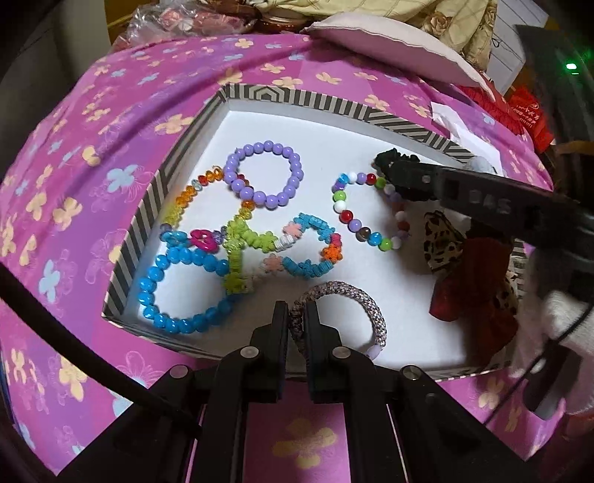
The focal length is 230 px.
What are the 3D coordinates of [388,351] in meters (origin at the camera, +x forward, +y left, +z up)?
(0.135, -0.062, -0.069)

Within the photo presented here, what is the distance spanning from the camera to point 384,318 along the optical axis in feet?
0.473

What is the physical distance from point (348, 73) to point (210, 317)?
0.410 metres

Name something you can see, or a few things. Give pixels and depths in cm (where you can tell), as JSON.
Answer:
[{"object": "multicoloured bead bracelet", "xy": [347, 216]}, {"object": "leopard bow", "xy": [442, 242], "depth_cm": 14.9}, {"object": "purple bead bracelet", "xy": [264, 175]}, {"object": "striped-rim box", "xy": [145, 216], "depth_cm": 12.0}, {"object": "red bow", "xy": [472, 290], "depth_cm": 13.1}, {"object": "grey woven bracelet", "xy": [368, 308]}]

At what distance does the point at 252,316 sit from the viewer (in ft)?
0.439

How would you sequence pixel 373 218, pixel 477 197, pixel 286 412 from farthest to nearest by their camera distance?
pixel 373 218
pixel 286 412
pixel 477 197

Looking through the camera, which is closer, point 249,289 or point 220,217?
point 249,289

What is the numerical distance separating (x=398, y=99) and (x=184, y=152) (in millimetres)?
333

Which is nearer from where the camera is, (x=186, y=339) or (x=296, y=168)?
(x=186, y=339)

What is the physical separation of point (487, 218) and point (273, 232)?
129 mm

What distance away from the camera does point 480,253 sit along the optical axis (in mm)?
130

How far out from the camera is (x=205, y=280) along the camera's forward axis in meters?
0.137

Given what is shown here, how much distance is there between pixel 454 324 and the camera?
0.148 meters

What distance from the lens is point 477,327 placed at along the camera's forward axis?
0.140m

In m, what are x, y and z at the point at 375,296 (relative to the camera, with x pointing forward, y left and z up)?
(0.149, -0.054, -0.033)

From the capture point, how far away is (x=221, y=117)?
0.194 meters

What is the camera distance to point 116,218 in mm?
147

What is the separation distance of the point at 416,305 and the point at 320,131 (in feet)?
0.599
